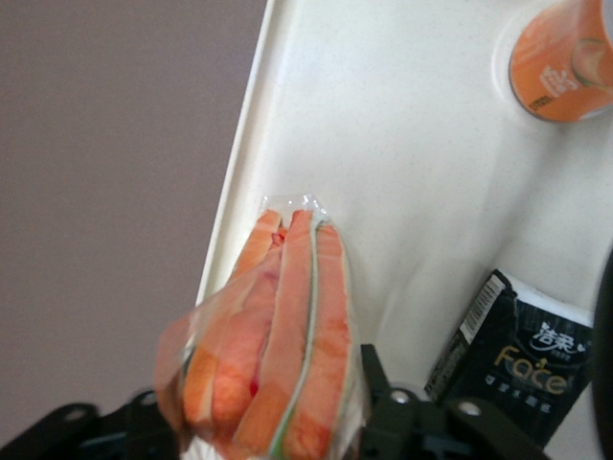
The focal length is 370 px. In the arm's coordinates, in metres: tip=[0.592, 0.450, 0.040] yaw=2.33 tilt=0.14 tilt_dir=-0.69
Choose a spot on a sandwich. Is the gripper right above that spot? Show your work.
Sandwich: at (273, 345)
Going straight down, the gripper lands at: (304, 318)
Gap right in the image: about 0.006 m, after correcting for the viewing angle (in raw pixels, the point is left of the landing spot)
Gap up in the image: about 0.025 m, after correcting for the viewing angle (in raw pixels, the point is below the landing spot)
Image right, in the arm's axes = (cos(yaw), sin(yaw)) = (cos(2.33), sin(2.33)) = (-0.688, 0.725)
Image up, in the arm's axes = (-sin(yaw), cos(yaw)) = (-0.725, -0.688)
Move = gap right * image right + gap up * image up = 0.006 * (-0.688, 0.725) + 0.025 * (-0.725, -0.688) = (-0.022, -0.013) m
Goal = tip + move = (0.592, 0.450) + (-0.022, -0.013) = (0.570, 0.437) m
Distance to move = sqrt((-0.022)^2 + (-0.013)^2) = 0.026 m
Lined up (within 0.02 m)? 0.026 >= 0.02, so no
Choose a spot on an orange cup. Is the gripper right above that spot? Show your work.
Orange cup: at (564, 57)
Going straight down, the gripper lands at: (304, 318)
Gap right in the image: about 0.102 m
Gap up in the image: about 0.114 m
Image right, in the arm's axes = (cos(yaw), sin(yaw)) = (cos(2.33), sin(2.33)) = (-0.688, 0.725)
Image up, in the arm's axes = (-sin(yaw), cos(yaw)) = (-0.725, -0.688)
Move = gap right * image right + gap up * image up = 0.102 * (-0.688, 0.725) + 0.114 * (-0.725, -0.688) = (-0.153, -0.004) m
Goal = tip + move = (0.592, 0.450) + (-0.153, -0.004) = (0.439, 0.446) m
Distance to move = sqrt((-0.153)^2 + (-0.004)^2) = 0.153 m
Lined up (within 0.02 m)? 0.153 >= 0.02, so no
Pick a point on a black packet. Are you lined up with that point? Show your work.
Black packet: at (517, 356)
Going straight down, the gripper lands at: (304, 318)
Gap right in the image: about 0.097 m
Gap up in the image: about -0.002 m
Image right, in the arm's axes = (cos(yaw), sin(yaw)) = (cos(2.33), sin(2.33)) = (-0.688, 0.725)
Image up, in the arm's axes = (-sin(yaw), cos(yaw)) = (-0.725, -0.688)
Move = gap right * image right + gap up * image up = 0.097 * (-0.688, 0.725) + (-0.002) * (-0.725, -0.688) = (-0.065, 0.072) m
Goal = tip + move = (0.592, 0.450) + (-0.065, 0.072) = (0.527, 0.522) m
Distance to move = sqrt((-0.065)^2 + 0.072^2) = 0.097 m
Lined up (within 0.02 m)? 0.097 >= 0.02, so no
